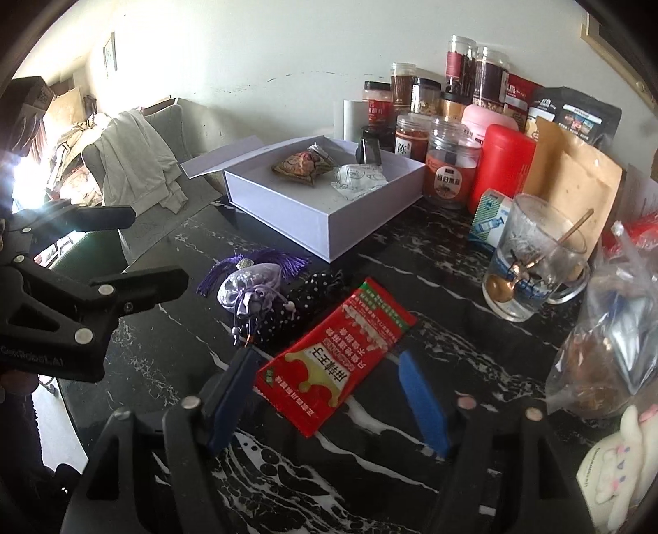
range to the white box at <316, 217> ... 24.9 centimeters.
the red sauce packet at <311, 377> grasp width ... 5.4 centimeters.
